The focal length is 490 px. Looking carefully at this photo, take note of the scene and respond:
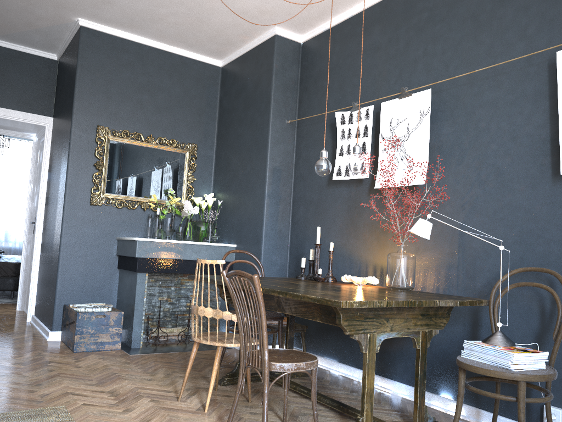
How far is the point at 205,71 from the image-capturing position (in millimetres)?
5347

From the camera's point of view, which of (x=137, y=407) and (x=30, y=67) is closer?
(x=137, y=407)

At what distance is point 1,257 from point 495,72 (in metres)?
6.98

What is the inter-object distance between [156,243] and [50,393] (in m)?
1.70

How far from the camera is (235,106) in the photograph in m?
5.09

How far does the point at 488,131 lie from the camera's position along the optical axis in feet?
9.73

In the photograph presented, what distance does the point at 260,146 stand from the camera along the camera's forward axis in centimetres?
460

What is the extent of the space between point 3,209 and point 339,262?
772 centimetres

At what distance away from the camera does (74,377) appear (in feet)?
10.7

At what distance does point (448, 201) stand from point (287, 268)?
1829mm

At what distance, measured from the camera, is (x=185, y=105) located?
205 inches

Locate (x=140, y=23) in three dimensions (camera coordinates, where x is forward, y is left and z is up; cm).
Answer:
(461, 133, 185)

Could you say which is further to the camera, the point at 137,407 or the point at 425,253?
the point at 425,253

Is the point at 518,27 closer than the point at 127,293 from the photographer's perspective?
Yes

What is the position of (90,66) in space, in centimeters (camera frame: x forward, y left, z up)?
(466, 183, 146)

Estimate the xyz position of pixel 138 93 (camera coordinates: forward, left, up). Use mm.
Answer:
(4921, 1440, 1264)

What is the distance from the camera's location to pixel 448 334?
3.06 meters

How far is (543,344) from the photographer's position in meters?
2.58

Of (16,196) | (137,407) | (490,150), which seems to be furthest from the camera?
(16,196)

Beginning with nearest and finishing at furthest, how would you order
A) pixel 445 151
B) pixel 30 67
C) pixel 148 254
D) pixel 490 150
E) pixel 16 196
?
pixel 490 150, pixel 445 151, pixel 148 254, pixel 30 67, pixel 16 196

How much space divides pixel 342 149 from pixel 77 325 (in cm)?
259

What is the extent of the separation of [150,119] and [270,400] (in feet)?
10.4

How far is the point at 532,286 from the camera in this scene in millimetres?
2513
